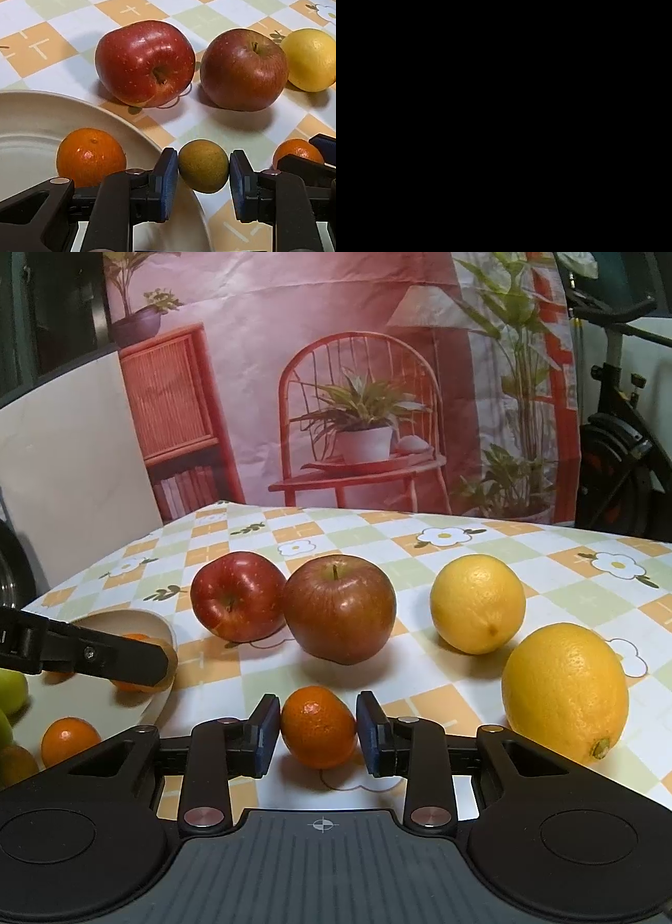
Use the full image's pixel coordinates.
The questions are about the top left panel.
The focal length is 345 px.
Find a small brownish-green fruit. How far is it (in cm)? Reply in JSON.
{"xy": [202, 165], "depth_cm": 14.3}
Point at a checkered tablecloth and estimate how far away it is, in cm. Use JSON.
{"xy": [25, 23], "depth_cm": 28.2}
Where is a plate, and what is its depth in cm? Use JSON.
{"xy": [16, 106], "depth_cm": 19.2}
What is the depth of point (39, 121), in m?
0.198
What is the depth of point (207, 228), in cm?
16.5
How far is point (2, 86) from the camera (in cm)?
22.6
